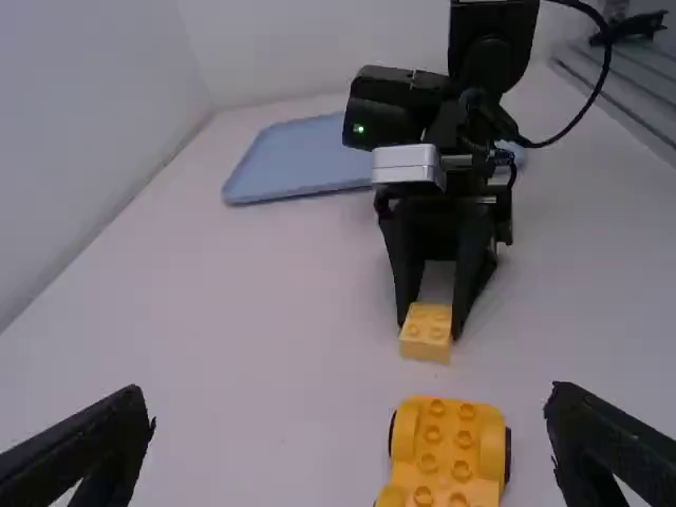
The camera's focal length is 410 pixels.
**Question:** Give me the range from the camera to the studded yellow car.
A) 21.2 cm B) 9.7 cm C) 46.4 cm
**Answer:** A

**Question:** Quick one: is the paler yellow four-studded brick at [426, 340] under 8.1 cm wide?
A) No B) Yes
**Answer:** B

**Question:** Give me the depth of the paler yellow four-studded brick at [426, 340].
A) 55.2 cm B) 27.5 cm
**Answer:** B

